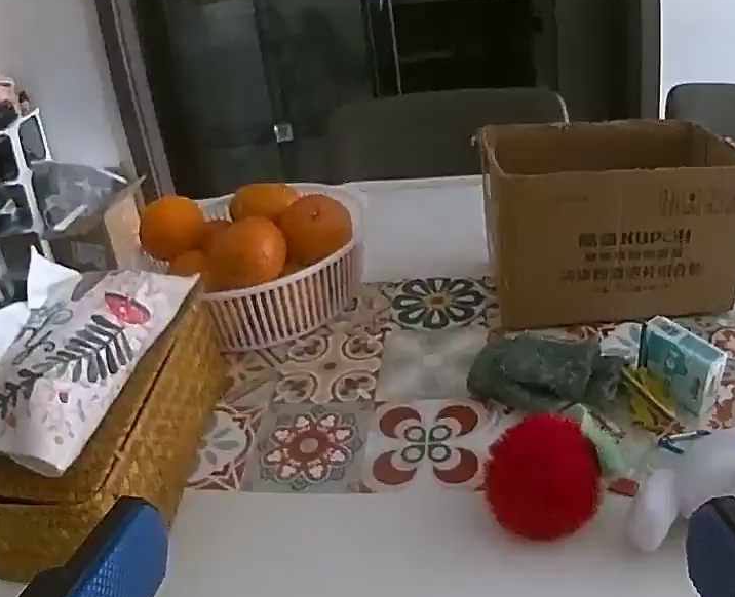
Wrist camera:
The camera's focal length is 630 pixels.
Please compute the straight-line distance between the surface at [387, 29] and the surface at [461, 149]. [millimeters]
Straight line: 940 mm.
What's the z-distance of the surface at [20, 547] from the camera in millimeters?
368 mm, roughly.
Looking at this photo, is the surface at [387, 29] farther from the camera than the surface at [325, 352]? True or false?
true
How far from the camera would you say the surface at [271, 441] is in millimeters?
It's about 498 mm away.
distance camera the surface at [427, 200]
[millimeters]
Roughly 856 mm from the viewpoint.
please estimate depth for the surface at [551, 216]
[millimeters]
It's roughly 505 mm from the lens.
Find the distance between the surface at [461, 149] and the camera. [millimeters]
Maybe 918 mm.
